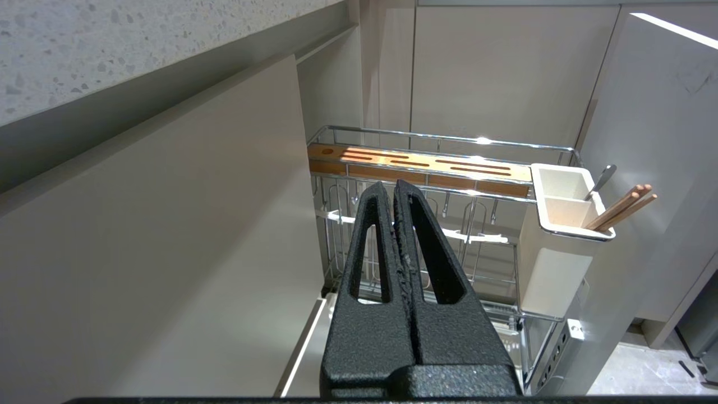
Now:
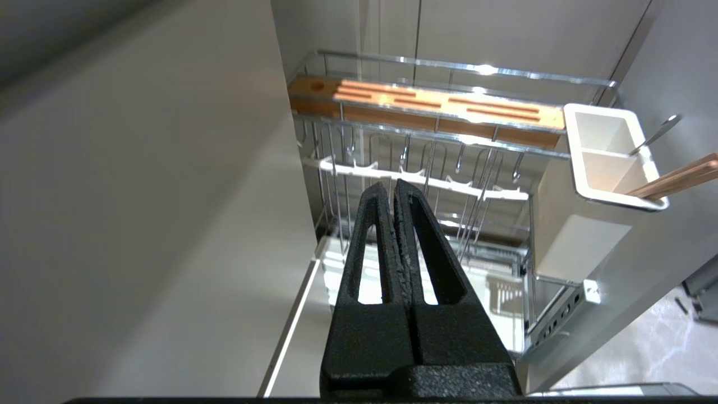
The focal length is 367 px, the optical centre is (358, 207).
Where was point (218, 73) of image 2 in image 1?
[261, 122]
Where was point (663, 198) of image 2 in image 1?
[610, 229]
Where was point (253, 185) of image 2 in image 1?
[276, 210]
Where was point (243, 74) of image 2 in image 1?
[276, 126]
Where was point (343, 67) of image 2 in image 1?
[349, 139]
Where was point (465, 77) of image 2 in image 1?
[451, 145]
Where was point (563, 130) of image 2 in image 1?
[530, 182]
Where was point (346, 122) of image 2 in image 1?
[351, 177]
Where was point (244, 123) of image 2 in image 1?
[274, 161]
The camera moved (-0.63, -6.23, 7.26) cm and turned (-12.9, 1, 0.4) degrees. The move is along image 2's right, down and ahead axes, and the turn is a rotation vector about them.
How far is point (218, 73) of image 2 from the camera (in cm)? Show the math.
In image 1: (261, 122)
Lens distortion: small
Corrected for the turn = (261, 122) rotated by (12.9, -1, -0.4) degrees = (245, 29)
Shift in y = 29 - 73 = -44 px
Pixels from centre = 29 - 207 = -178 px
Depth = (focal length × move down - pixels from centre × move ahead) / shift = (367 × (-6.23) - (-178) × 7.26) / (-44) = (-2286.41 - (-1292.28)) / (-44) = -994.13 / (-44) = 22.6 cm
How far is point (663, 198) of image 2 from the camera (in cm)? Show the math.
In image 1: (610, 229)
Lens distortion: small
Corrected for the turn = (610, 229) rotated by (12.9, -1, -0.4) degrees = (604, 144)
Shift in x = 604 - 663 = -59 px
Pixels from centre = 604 - 358 = 246 px
Depth = (focal length × move right - pixels from centre × move ahead) / shift = (367 × (-0.63) - 246 × 7.26) / (-59) = (-231.21 - 1785.96) / (-59) = -2017.17 / (-59) = 34.2 cm
